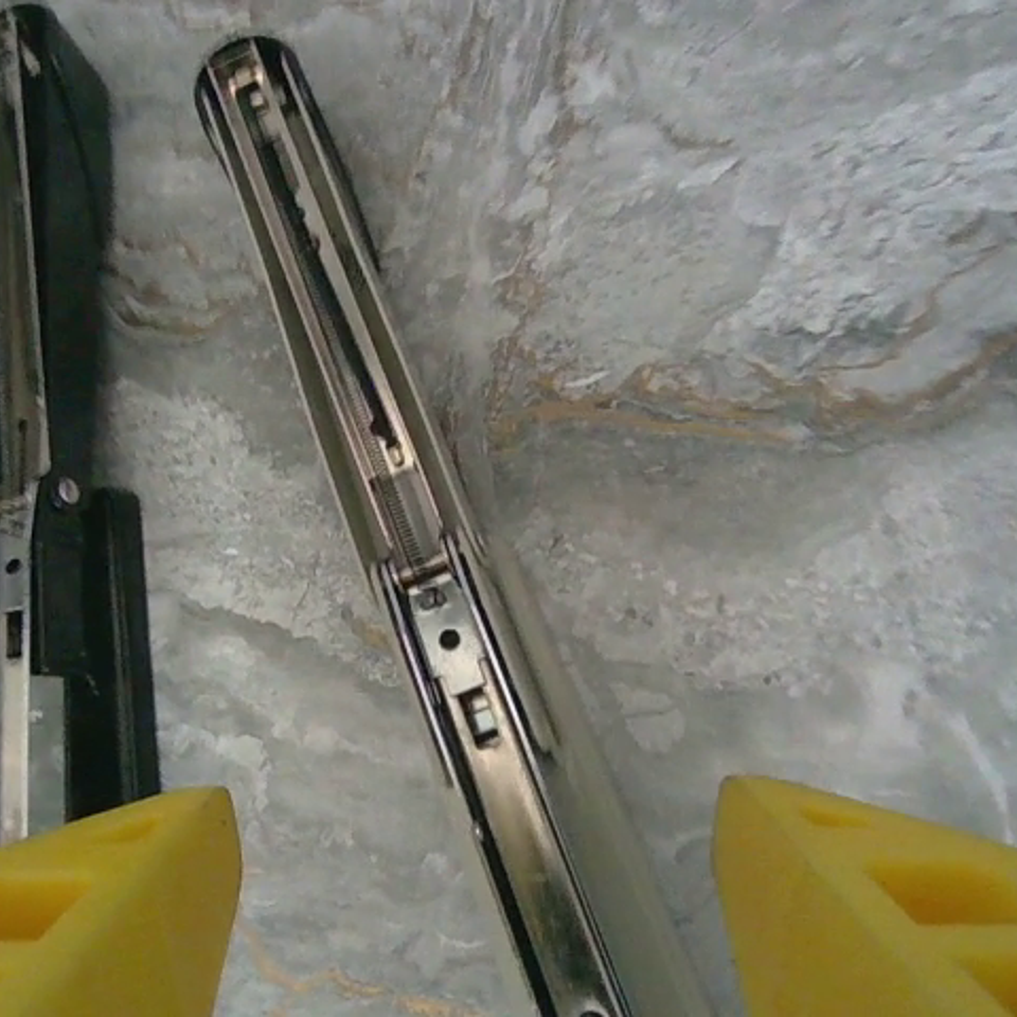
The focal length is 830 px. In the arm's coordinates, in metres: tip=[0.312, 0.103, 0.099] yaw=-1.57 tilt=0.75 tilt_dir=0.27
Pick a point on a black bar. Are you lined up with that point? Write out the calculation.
Black bar: at (73, 594)
Spot straight below the gripper: (555, 791)
Gap right in the image ≈ -0.107 m
Gap up in the image ≈ 0.042 m
Image right, in the arm's axes = (cos(yaw), sin(yaw)) = (cos(-1.57), sin(-1.57)) = (0.001, -1.000)
Image up, in the arm's axes = (-sin(yaw), cos(yaw)) = (1.000, 0.001)
Move = gap right * image right + gap up * image up = -0.107 * (0.001, -1.000) + 0.042 * (1.000, 0.001) = (0.042, 0.107) m
Target = tip + move = (0.312, 0.103) + (0.042, 0.107) = (0.354, 0.210) m
Length of the move = sqrt(0.042^2 + 0.107^2) = 0.115 m
Lined up (within 0.02 m)? 0.115 >= 0.02, so no
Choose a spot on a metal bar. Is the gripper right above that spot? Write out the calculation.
Metal bar: at (420, 571)
Spot straight below the gripper: (555, 791)
Gap right in the image ≈ -0.025 m
Gap up in the image ≈ 0.041 m
Image right, in the arm's axes = (cos(yaw), sin(yaw)) = (cos(-1.57), sin(-1.57)) = (0.001, -1.000)
Image up, in the arm's axes = (-sin(yaw), cos(yaw)) = (1.000, 0.001)
Move = gap right * image right + gap up * image up = -0.025 * (0.001, -1.000) + 0.041 * (1.000, 0.001) = (0.041, 0.025) m
Target = tip + move = (0.312, 0.103) + (0.041, 0.025) = (0.353, 0.128) m
Length of the move = sqrt(0.041^2 + 0.025^2) = 0.048 m
Lined up (within 0.02 m)? 0.048 >= 0.02, so no
